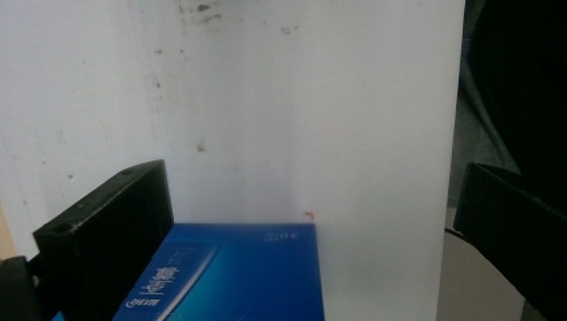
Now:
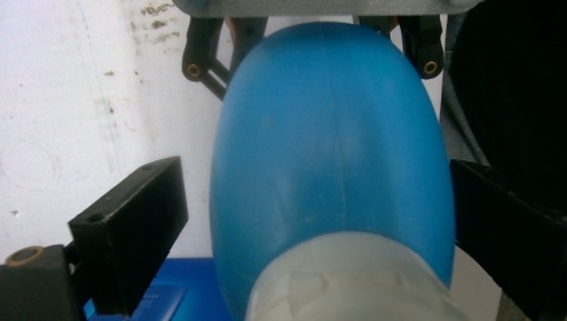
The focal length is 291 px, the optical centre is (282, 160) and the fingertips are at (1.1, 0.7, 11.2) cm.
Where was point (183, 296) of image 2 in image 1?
[217, 252]
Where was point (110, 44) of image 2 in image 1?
[160, 26]
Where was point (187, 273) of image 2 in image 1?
[218, 234]
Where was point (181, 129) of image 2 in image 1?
[218, 103]
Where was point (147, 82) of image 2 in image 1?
[191, 59]
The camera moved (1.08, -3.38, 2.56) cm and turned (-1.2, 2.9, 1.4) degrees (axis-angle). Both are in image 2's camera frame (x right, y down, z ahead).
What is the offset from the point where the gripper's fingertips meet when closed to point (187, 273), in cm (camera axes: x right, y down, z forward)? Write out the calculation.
Match in image 1: (218, 234)
Lens distortion: small
With the camera's turn undone = (218, 234) rotated by (1.2, -2.9, -1.4) degrees = (205, 230)
Shift in y = 230 − 273 = -43 px
Pixels from centre = 230 − 160 = 70 px
Depth = (focal length × move down − pixels from centre × move ahead) ÷ shift = (291 × (-3.38) − 70 × 2.56) ÷ (-43) = (-983.58 − 179.2) ÷ (-43) = -1162.78 ÷ (-43) = 27.0 cm
Right of the camera = (x − centre x) × depth ÷ focal length = (187 − 282) × 27.0 ÷ 291 = -8.8 cm
Down from the camera = (y − centre y) × depth ÷ focal length = (273 − 160) × 27.0 ÷ 291 = 10.5 cm
From the fingertips = (right, down, depth) − fingertips = (-8.8, 10.5, 27.0) − (1.1, 0.7, 11.2) = (-9.9, 9.8, 15.8) cm
Between the fingers? no
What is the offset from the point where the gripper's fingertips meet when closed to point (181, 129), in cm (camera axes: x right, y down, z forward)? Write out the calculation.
Match in image 1: (218, 103)
Lens distortion: small
With the camera's turn undone = (218, 103) rotated by (1.2, -2.9, -1.4) degrees = (201, 98)
Shift in y = 98 − 129 = -31 px
Pixels from centre = 98 − 160 = -62 px
Depth = (focal length × move down − pixels from centre × move ahead) ÷ shift = (291 × (-3.38) − (-62) × 2.56) ÷ (-31) = (-983.58 − (-158.72)) ÷ (-31) = -824.86 ÷ (-31) = 26.6 cm
Right of the camera = (x − centre x) × depth ÷ focal length = (181 − 282) × 26.6 ÷ 291 = -9.2 cm
Down from the camera = (y − centre y) × depth ÷ focal length = (129 − 160) × 26.6 ÷ 291 = -2.8 cm
From the fingertips = (right, down, depth) − fingertips = (-9.2, -2.8, 26.6) − (1.1, 0.7, 11.2) = (-10.3, -3.5, 15.4) cm
Between the fingers? no
